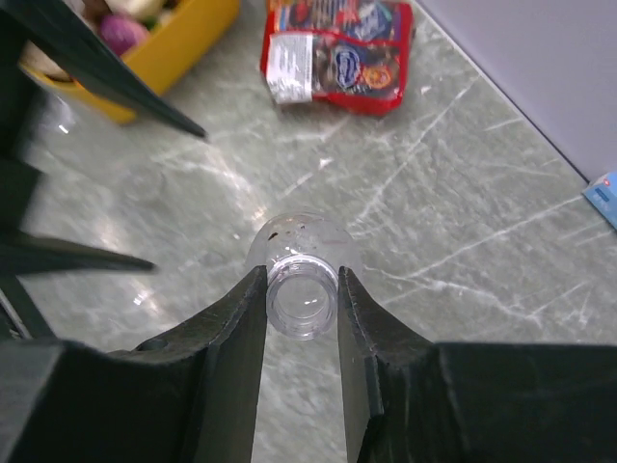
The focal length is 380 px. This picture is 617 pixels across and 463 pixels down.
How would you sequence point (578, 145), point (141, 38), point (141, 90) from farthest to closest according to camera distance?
1. point (578, 145)
2. point (141, 38)
3. point (141, 90)

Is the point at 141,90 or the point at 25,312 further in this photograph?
the point at 25,312

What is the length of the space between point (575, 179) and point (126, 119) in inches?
25.72

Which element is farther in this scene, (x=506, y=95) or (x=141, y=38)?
(x=506, y=95)

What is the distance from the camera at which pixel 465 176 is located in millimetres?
550

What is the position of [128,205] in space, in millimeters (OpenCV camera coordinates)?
(-254, -32, 513)

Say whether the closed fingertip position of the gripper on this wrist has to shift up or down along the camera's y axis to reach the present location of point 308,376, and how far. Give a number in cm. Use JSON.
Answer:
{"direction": "down", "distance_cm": 16.9}

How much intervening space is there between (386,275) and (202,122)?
33.7 centimetres

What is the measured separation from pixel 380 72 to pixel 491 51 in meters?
0.197

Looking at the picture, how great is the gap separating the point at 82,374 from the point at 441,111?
60.5 centimetres

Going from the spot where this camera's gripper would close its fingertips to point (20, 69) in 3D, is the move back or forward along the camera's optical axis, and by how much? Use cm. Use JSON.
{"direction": "forward", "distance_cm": 3.0}

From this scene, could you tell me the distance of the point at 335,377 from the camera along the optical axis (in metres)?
0.483

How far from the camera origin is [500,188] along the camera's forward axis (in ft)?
1.801

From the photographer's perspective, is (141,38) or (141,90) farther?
(141,38)

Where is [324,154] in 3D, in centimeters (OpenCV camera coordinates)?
(1.3, -10.7, 54.4)

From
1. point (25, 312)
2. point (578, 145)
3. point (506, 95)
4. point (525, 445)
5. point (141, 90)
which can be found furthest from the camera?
point (506, 95)

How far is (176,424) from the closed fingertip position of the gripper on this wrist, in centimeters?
9.4

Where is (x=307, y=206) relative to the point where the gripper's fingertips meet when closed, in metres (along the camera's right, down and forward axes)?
(-0.007, -0.050, 0.378)

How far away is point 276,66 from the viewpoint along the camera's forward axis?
0.505m

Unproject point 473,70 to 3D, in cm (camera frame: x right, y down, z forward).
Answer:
(24.7, -24.7, 58.6)

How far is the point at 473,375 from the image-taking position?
0.105ft

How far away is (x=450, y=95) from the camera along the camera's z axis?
0.575m

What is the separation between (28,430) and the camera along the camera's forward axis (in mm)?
30

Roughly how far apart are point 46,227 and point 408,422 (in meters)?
0.594

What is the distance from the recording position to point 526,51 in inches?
20.33

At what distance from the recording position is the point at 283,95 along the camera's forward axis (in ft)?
1.652

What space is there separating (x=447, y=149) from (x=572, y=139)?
181 millimetres
